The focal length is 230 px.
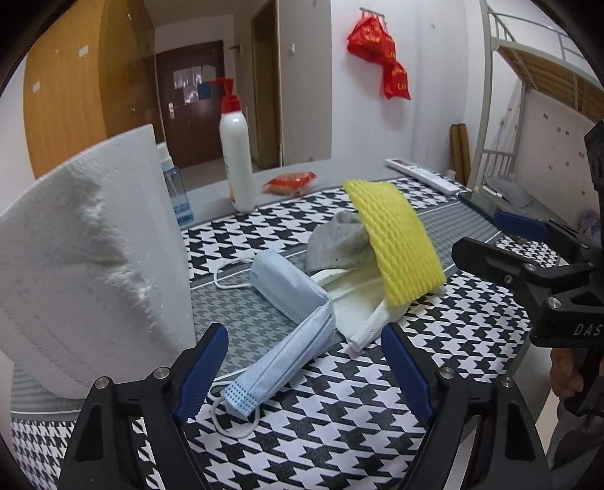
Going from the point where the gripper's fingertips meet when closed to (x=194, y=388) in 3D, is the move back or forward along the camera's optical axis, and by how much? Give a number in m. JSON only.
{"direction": "back", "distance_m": 0.059}

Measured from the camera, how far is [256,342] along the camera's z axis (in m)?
0.171

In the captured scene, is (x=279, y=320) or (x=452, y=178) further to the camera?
(x=452, y=178)

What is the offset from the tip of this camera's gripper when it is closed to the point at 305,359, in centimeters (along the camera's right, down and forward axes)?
(0.1, 2.3, 0.0)

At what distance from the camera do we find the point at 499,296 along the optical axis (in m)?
0.189

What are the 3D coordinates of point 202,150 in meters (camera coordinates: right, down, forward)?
(-1.579, -1.728, 3.066)

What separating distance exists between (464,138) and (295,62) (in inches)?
66.00

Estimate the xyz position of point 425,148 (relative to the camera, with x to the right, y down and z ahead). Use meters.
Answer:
(1.021, -0.953, 1.590)

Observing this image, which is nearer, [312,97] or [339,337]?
[339,337]

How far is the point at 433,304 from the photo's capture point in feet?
0.624

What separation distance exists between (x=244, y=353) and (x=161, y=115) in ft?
12.267

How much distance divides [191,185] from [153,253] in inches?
110.59

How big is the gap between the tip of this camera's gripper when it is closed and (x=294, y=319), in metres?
0.051

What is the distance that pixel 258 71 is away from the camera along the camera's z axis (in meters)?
1.858

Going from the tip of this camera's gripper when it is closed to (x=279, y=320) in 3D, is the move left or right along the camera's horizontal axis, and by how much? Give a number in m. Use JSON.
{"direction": "left", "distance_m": 0.019}

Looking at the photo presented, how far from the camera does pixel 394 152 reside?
4.881 ft

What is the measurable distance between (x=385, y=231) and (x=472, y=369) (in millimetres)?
136

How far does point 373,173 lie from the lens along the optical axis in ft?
1.466

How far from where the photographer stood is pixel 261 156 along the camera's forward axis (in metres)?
2.579

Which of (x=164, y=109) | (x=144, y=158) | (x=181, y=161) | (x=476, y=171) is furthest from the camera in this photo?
(x=181, y=161)

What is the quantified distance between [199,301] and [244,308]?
0.047m

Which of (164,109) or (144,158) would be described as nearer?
(144,158)

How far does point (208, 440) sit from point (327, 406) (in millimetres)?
84

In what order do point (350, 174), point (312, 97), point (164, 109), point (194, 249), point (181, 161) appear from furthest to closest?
point (181, 161) → point (164, 109) → point (312, 97) → point (350, 174) → point (194, 249)

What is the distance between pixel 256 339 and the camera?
17.3 centimetres

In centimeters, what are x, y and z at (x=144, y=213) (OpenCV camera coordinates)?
(-10.0, -3.0, 11.8)

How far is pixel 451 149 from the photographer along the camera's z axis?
1723 mm
